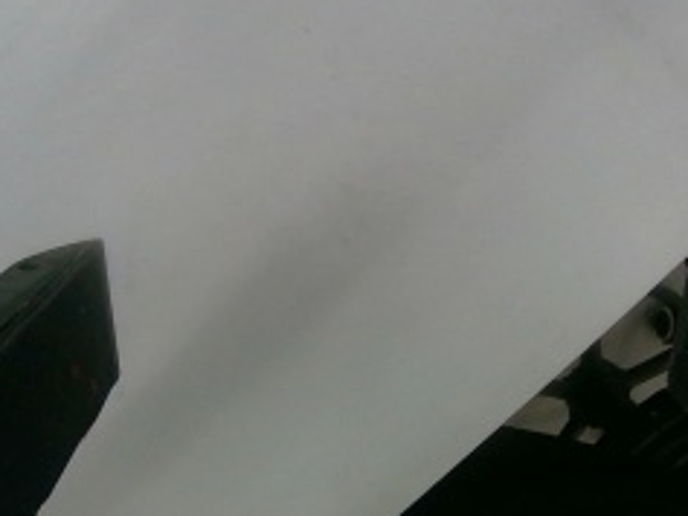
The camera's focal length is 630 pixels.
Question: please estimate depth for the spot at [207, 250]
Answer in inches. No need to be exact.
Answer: About 7 in.

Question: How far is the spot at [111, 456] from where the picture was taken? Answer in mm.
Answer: Depth: 203 mm.

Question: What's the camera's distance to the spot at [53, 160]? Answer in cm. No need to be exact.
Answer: I'd estimate 18 cm.

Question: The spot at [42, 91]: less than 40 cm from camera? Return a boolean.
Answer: true

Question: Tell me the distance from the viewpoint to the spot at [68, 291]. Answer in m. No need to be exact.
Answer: About 0.08 m from the camera.

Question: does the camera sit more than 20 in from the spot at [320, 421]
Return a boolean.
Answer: false

